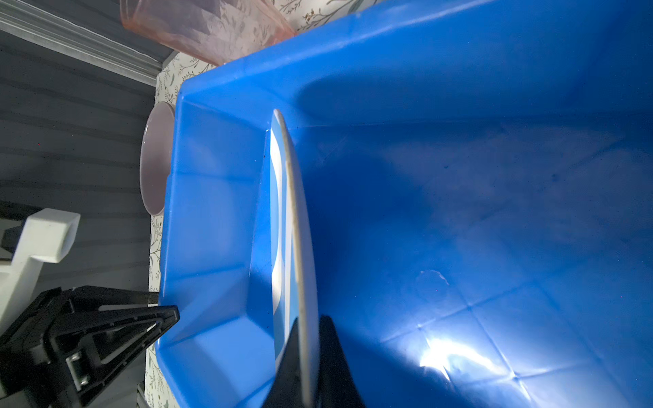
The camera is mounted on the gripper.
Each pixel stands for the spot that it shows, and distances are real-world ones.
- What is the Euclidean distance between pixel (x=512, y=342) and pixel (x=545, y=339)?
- about 1.5 cm
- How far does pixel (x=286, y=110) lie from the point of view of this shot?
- about 18.8 cm
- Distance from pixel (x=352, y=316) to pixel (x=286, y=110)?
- about 16.6 cm
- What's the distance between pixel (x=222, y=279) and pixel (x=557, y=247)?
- about 27.0 cm
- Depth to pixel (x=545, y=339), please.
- about 11.7 cm
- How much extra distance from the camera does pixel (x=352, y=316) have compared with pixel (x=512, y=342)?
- about 6.0 cm
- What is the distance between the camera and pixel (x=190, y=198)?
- about 21.7 cm
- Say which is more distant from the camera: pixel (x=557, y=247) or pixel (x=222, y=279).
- pixel (x=222, y=279)
